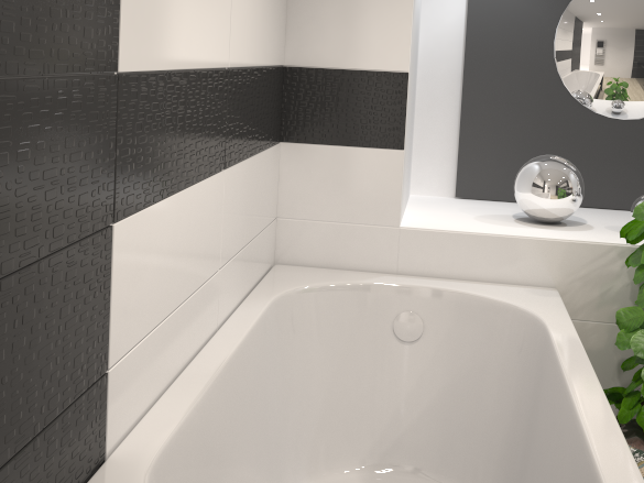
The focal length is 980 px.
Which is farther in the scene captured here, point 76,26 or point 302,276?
point 302,276

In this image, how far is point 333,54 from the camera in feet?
11.4

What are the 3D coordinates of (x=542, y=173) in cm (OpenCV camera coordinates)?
(82, -26, 368)

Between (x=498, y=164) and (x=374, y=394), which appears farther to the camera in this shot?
(x=498, y=164)

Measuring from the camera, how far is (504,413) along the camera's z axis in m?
3.24

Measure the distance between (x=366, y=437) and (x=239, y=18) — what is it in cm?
155

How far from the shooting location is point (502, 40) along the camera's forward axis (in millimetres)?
4169

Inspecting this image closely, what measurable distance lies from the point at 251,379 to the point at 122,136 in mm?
1142

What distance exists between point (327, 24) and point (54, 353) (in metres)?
2.14

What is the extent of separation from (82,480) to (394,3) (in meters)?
2.17

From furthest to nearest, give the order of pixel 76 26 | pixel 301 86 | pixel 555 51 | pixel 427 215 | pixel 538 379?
pixel 555 51 > pixel 427 215 > pixel 301 86 > pixel 538 379 > pixel 76 26

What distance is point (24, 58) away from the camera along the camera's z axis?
1352 millimetres

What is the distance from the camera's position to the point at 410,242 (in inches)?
140

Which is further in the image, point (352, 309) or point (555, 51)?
point (555, 51)

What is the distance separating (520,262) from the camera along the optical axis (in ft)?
11.5

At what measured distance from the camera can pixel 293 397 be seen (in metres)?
3.27

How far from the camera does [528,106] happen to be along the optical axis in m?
4.21

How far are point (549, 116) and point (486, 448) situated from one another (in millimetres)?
1570

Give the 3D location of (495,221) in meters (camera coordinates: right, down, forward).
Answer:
(0.66, -0.08, 3.77)

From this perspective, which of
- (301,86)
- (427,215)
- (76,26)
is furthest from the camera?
(427,215)

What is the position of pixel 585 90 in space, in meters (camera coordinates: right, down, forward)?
(1.11, -0.64, 4.15)

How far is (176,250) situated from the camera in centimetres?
226

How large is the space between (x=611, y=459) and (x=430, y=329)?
4.61 ft
